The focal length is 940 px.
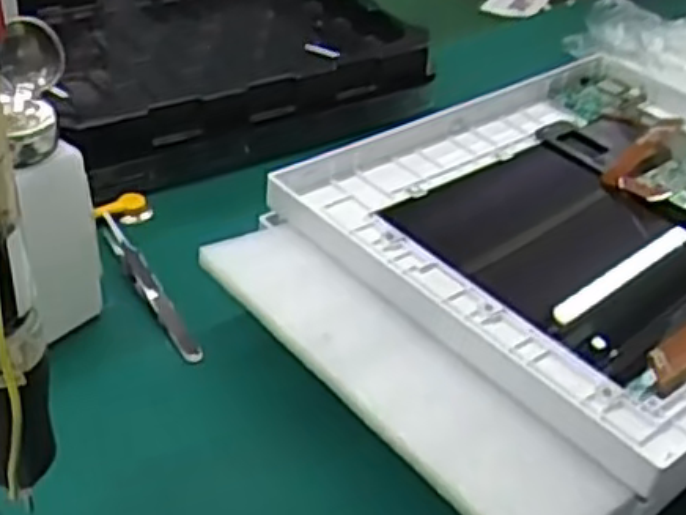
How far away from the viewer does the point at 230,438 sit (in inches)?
16.72

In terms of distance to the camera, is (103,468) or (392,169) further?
(392,169)

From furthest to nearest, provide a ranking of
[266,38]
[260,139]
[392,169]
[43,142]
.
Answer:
[266,38], [260,139], [392,169], [43,142]

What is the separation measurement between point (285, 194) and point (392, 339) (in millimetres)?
117

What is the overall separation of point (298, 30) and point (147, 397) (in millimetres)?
395

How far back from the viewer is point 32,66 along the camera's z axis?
0.404 meters

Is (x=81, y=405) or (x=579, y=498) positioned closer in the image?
(x=579, y=498)

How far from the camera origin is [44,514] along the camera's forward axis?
0.384 m

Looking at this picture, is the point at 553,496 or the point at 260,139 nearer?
the point at 553,496

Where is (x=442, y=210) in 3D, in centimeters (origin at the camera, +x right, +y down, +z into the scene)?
(13.9, -6.6, 132.5)

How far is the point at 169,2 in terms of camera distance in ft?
2.561

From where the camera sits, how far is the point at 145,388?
1.496ft

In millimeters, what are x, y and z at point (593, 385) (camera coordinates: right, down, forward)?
(112, 57, 429)

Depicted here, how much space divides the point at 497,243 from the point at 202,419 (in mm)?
954

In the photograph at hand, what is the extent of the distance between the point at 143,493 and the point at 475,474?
0.140 m

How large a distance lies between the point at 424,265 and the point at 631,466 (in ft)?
0.498

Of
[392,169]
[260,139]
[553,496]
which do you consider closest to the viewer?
[553,496]

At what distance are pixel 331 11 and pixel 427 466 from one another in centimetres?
47.8

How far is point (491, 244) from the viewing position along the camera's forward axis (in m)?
1.343

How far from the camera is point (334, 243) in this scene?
1.596ft

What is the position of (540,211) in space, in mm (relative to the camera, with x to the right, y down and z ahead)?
(267, -62, 1295)

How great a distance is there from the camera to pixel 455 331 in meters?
0.442

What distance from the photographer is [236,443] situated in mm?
423
